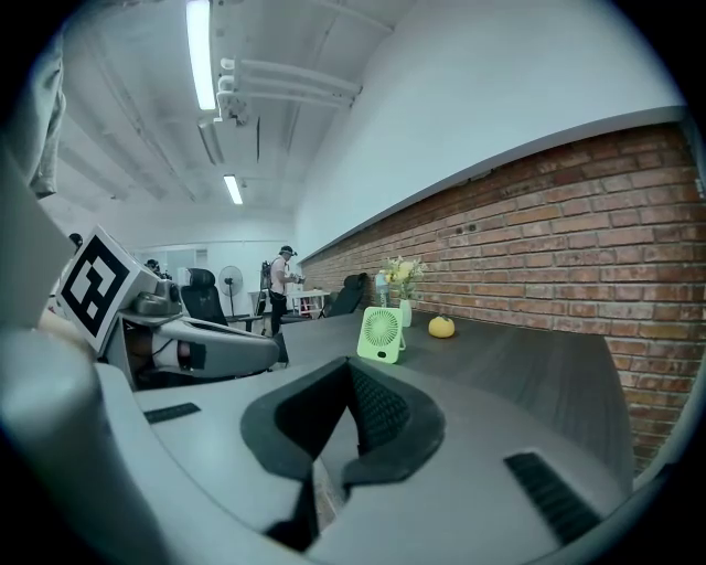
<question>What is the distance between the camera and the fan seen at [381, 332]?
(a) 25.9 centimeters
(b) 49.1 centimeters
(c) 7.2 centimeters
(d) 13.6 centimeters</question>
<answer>b</answer>
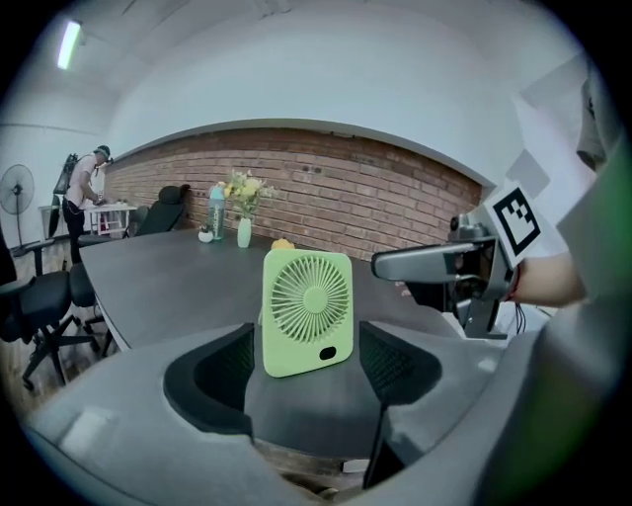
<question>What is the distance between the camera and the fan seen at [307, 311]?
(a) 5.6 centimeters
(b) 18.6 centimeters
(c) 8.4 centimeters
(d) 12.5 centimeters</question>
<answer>b</answer>
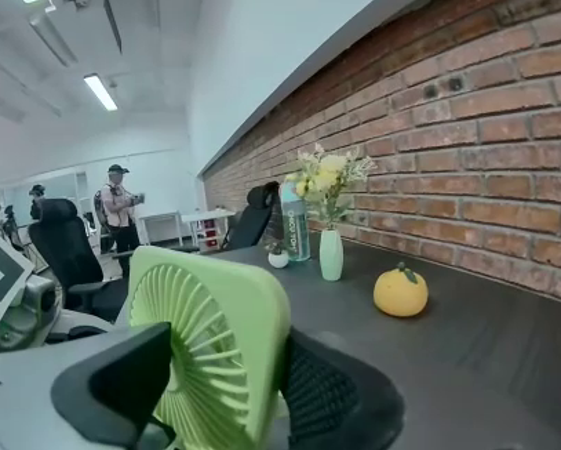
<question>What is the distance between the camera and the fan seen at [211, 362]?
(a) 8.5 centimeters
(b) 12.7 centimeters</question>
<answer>a</answer>
